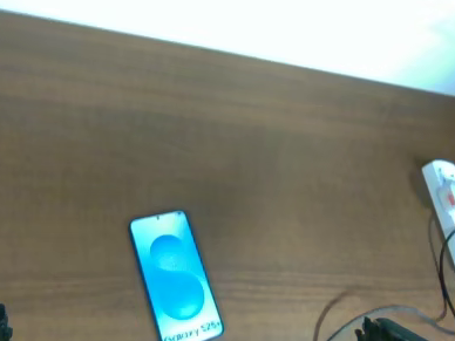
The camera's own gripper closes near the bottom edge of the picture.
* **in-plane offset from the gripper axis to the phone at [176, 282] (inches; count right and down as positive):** (-0.7, 8.3)
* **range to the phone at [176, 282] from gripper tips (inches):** 14.1
